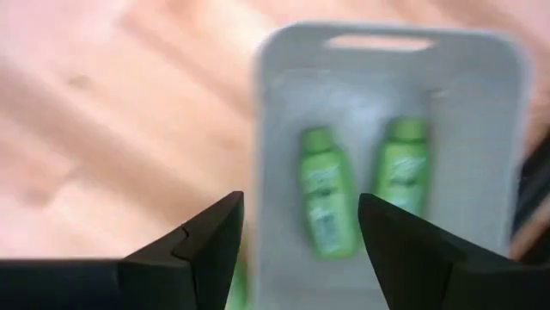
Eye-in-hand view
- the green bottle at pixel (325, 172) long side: 96 millimeters.
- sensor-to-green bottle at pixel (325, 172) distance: 194 millimeters.
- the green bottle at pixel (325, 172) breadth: 36 millimeters.
